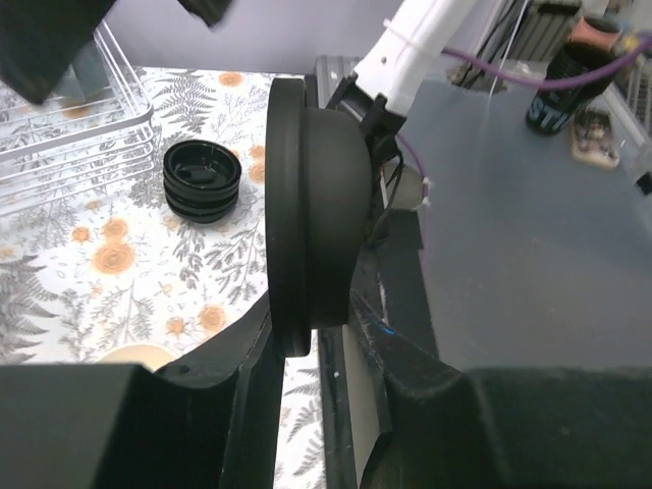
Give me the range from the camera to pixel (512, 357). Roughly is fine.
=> Approx. 449 millimeters
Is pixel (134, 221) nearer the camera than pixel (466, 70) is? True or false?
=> True
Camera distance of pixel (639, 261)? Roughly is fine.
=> Approx. 545 millimeters
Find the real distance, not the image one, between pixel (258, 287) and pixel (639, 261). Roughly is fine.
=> Approx. 520 millimeters
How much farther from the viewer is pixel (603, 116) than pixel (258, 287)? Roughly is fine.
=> Approx. 238 millimeters
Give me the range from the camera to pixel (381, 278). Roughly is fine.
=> Approx. 486 millimeters
